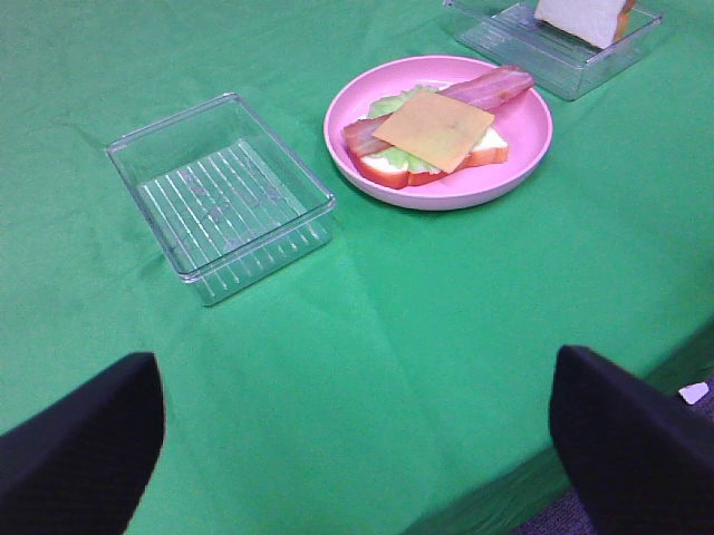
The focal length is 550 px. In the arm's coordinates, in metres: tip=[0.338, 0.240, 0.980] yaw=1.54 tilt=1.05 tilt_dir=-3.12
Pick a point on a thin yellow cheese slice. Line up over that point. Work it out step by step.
Thin yellow cheese slice: at (435, 127)
Where the gripper would land: below the image
Error right in the image ≈ 0.062 m
Error up in the image ≈ 0.355 m
Image right, in the arm's axes = (cos(yaw), sin(yaw)) = (cos(1.54), sin(1.54)) = (0.031, 1.000)
Image up, in the arm's axes = (-sin(yaw), cos(yaw)) = (-1.000, 0.031)
Move = error right × image right + error up × image up = 0.062 × (0.031, 1.000) + 0.355 × (-1.000, 0.031) = (-0.353, 0.073) m
Goal = tip + move = (0.338, 0.240) + (-0.353, 0.073) = (-0.015, 0.313) m
Distance to move = √((-0.353)² + 0.073²) = 0.360 m
Lined up before moving (within 0.02 m)? 0.360 ≥ 0.02, so no
